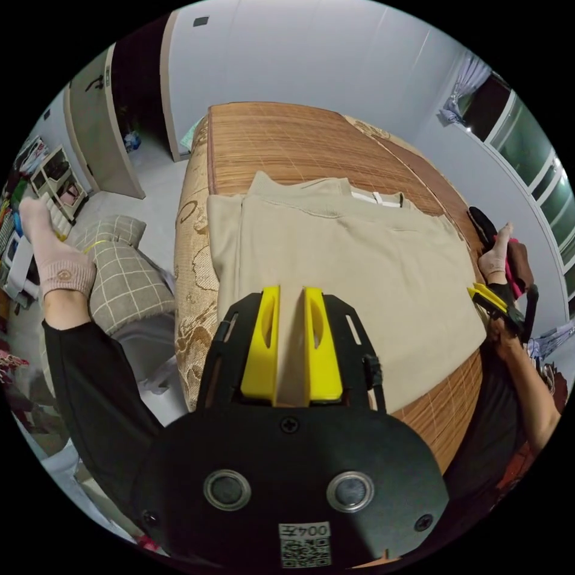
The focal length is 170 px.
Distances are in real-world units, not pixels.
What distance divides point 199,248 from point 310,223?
6.35 inches

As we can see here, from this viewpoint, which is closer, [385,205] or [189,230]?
[189,230]

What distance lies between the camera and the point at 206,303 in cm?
19.3

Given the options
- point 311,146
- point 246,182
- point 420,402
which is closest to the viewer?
point 420,402

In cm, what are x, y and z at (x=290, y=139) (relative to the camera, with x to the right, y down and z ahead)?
(0.8, -46.1, 41.5)

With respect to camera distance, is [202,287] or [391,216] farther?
[391,216]

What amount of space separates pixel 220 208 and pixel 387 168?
0.62 m

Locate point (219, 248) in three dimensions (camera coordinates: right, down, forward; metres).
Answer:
(-0.079, -0.046, 0.187)

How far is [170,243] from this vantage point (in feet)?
2.84

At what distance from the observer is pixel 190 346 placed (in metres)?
0.18

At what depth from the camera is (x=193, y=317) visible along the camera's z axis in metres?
0.19

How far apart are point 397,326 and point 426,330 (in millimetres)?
68

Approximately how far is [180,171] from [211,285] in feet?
5.29

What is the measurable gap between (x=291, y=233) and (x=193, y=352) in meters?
0.20

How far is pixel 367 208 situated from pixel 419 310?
0.691 ft

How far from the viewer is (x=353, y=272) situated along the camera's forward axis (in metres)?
0.21

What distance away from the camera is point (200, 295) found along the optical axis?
19.7 centimetres

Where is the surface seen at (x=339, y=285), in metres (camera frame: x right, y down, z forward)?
(0.066, -0.003, 0.208)

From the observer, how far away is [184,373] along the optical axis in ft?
0.61

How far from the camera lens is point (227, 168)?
11.63 inches

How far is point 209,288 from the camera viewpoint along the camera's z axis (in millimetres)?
200

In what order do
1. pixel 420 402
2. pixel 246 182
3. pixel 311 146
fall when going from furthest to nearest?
pixel 311 146 → pixel 246 182 → pixel 420 402

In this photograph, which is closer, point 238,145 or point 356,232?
point 356,232
